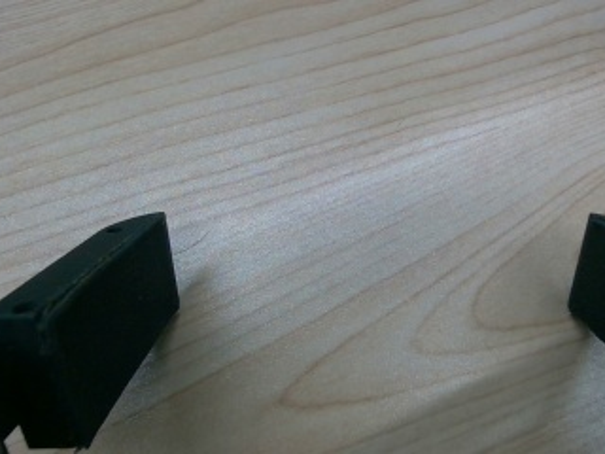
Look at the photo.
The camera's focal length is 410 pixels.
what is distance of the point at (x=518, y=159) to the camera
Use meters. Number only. 0.117
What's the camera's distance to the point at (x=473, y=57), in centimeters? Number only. 13.5
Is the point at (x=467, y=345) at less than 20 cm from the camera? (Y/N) Y.
